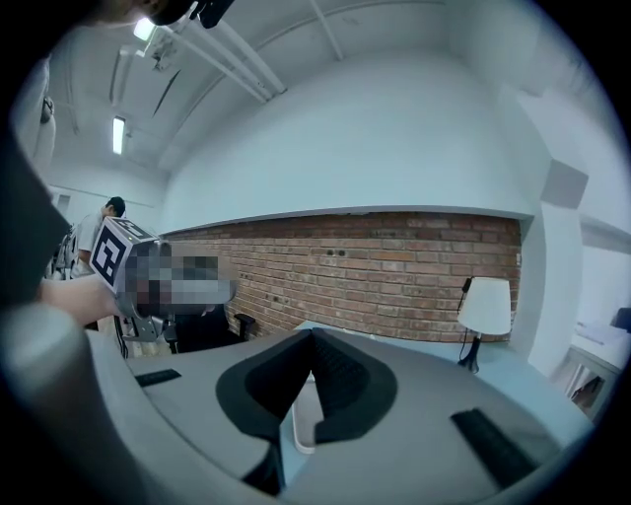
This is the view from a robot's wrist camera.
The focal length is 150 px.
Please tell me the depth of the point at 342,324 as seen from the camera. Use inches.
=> 31.3 in
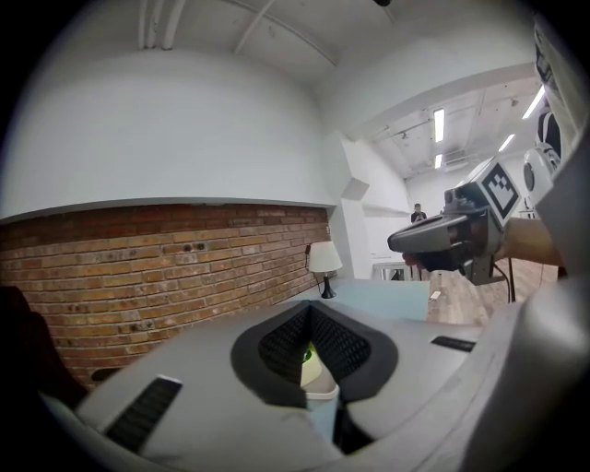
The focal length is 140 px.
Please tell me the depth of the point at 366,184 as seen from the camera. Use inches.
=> 49.4 in
